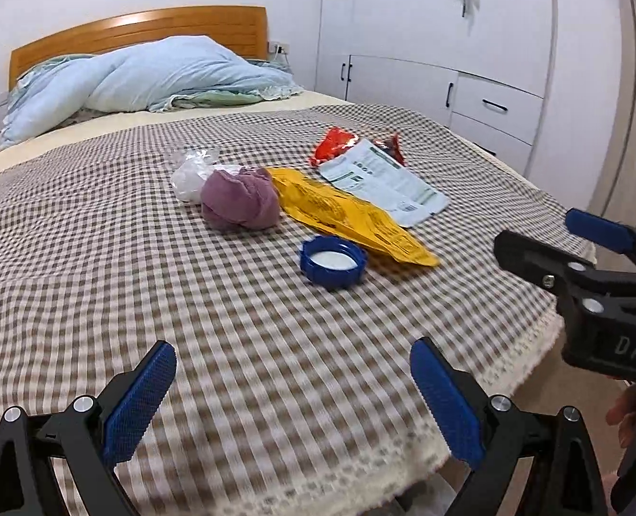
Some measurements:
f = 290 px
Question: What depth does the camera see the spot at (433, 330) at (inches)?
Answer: 7.8 inches

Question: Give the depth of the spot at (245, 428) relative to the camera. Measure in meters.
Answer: 0.126 meters

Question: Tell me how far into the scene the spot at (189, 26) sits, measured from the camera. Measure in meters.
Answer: 1.272 meters

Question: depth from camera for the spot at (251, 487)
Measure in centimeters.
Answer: 10.3 centimeters

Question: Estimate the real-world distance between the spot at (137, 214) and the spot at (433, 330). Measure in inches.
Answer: 12.4 inches

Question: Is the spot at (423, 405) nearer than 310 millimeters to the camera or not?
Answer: yep

